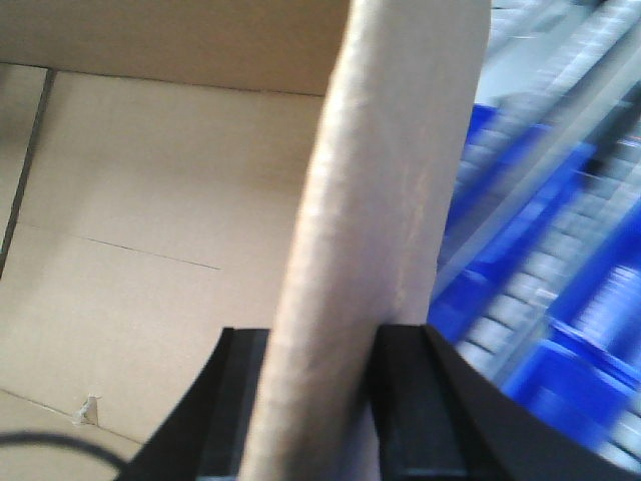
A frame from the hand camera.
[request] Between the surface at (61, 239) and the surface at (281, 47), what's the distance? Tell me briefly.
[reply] 0.245 metres or so.
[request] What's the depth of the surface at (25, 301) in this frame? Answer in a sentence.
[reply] Its depth is about 0.391 metres.
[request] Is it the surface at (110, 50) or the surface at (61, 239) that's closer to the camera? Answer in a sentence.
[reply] The surface at (110, 50) is nearer.
